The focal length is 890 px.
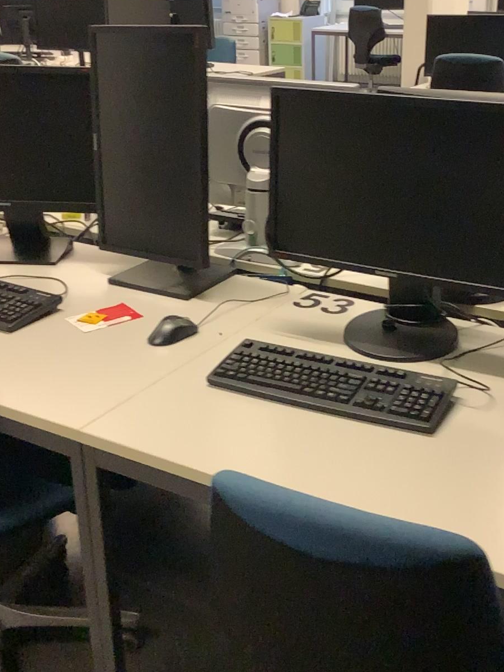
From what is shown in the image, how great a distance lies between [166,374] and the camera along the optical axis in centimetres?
178

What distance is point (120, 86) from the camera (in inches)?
83.7

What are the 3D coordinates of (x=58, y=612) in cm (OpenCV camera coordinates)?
(-45, 64, 215)

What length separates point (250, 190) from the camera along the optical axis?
2.48m

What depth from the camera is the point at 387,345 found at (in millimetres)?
1831

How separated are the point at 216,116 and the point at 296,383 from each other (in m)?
1.02

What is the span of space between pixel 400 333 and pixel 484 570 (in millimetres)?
929

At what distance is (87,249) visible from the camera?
96.6 inches

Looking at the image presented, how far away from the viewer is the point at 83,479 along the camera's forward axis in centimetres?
188

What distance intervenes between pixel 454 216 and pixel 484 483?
55 cm

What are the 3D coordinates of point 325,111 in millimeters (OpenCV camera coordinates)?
(146, -448, 1751)

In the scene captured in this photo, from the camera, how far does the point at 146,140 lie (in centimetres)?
214

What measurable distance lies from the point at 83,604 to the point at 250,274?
870mm

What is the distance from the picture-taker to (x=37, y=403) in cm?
170

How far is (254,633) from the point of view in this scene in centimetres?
113

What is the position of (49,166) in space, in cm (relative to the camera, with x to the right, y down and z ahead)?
(-53, -45, 235)

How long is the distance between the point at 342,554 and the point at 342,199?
95 centimetres

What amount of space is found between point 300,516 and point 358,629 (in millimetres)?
153
